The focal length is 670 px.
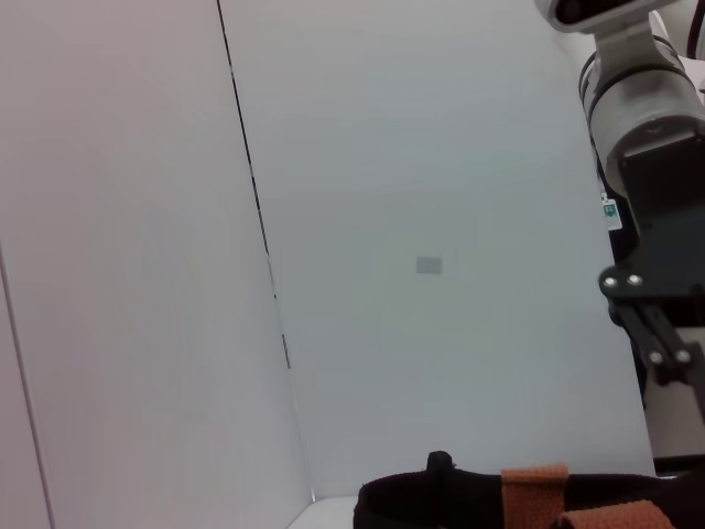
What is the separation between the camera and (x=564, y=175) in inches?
30.39

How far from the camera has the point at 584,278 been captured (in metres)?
0.771

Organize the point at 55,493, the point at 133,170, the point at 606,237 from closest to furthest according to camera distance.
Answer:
the point at 55,493, the point at 133,170, the point at 606,237

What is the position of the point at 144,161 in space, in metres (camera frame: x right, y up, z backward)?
(-0.195, 0.103, -0.656)

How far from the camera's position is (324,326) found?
33.35 inches

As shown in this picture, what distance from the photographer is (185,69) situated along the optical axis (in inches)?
30.09

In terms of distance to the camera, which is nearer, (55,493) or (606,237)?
(55,493)

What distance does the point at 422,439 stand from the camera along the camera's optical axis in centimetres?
82.4

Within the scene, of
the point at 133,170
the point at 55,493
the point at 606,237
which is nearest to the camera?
the point at 55,493

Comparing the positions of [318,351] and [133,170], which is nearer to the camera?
[133,170]

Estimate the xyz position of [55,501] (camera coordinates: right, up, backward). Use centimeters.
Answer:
(-20.1, -16.3, -47.0)

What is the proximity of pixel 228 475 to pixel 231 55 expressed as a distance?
516 millimetres

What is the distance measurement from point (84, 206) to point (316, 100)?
1.217 feet

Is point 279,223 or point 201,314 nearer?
point 201,314

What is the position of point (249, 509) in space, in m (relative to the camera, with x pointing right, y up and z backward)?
(-0.102, -0.260, -0.723)

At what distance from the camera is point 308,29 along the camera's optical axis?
2.760 feet

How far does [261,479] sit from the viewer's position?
0.756m

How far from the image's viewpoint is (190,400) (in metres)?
0.645

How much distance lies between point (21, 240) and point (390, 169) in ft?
1.485

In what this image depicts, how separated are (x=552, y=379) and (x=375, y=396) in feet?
0.696

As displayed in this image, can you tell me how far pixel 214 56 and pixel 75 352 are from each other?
1.490ft

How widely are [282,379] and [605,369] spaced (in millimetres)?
384

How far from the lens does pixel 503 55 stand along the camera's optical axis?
786 millimetres
